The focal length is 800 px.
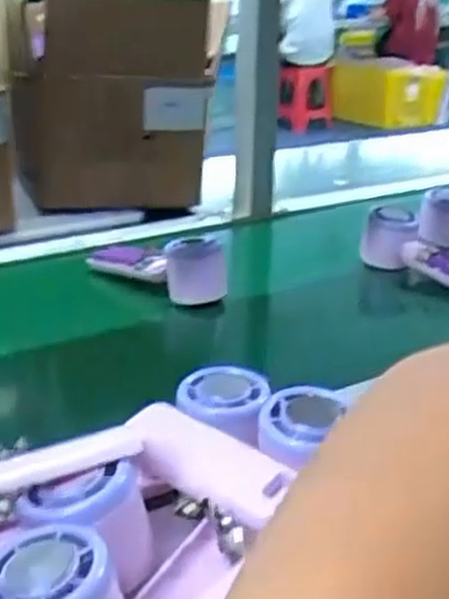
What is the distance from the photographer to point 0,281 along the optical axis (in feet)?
2.653

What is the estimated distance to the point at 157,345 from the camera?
749mm

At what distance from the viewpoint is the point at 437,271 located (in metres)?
0.823

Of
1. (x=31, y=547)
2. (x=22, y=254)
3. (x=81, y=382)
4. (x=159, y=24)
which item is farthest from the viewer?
(x=159, y=24)

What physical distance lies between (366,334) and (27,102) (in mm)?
472

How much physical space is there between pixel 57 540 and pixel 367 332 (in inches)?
23.32

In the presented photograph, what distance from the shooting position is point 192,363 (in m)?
0.790

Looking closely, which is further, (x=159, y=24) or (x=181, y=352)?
(x=159, y=24)

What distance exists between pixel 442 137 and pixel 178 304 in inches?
42.66

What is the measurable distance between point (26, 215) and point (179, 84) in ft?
0.802

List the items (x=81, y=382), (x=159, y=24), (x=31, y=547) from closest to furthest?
(x=31, y=547) < (x=81, y=382) < (x=159, y=24)

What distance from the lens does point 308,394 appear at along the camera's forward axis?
1.518 ft

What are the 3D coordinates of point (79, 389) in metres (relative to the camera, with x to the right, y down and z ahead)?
(-0.133, 0.082, 0.730)

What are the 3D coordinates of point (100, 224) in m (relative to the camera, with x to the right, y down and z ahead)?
(-0.146, -0.088, 0.926)

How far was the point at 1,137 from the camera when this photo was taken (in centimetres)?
80.8

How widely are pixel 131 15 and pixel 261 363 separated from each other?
45.2 centimetres

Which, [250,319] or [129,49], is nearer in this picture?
[250,319]

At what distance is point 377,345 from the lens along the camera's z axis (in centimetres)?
89.1

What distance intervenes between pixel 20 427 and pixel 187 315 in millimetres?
185

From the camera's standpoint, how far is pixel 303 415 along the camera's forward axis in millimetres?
444

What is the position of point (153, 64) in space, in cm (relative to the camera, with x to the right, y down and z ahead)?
(-9.4, -31.5, 105.3)

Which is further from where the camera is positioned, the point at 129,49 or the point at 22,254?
the point at 129,49

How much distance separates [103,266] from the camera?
0.801 metres
